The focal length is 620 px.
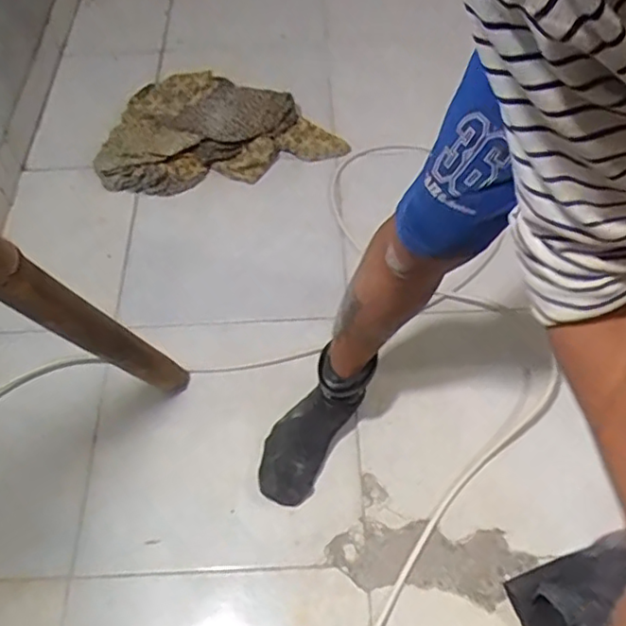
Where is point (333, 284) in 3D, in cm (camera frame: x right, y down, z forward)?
(3.7, -5.2, 112.3)

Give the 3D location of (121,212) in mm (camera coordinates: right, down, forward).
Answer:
(-377, -198, 1220)

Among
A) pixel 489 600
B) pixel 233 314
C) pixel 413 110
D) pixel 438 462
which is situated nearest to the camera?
pixel 489 600

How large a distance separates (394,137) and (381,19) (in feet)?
1.261

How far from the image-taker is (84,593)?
2.753 feet

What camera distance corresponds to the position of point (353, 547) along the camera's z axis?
33.64 inches

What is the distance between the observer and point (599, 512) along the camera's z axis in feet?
2.823

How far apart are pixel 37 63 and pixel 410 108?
2.814 feet

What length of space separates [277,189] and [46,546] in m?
0.728

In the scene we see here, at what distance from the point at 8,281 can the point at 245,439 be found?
17.97 inches

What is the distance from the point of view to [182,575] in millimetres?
843

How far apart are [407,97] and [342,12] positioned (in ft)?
0.886

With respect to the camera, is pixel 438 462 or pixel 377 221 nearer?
pixel 438 462

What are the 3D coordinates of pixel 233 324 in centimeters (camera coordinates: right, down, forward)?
(-13.7, 2.0, 106.2)

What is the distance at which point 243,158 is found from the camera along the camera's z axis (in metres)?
1.251

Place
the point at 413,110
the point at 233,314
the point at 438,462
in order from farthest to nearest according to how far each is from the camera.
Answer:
the point at 413,110
the point at 233,314
the point at 438,462

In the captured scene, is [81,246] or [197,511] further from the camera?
[81,246]

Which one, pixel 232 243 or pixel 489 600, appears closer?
pixel 489 600

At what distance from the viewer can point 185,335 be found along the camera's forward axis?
1.044 metres

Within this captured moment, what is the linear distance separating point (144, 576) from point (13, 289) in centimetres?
45.3

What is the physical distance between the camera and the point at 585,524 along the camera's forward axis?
85.6 centimetres

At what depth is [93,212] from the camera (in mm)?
1203

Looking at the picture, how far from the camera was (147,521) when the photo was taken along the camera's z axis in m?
0.876
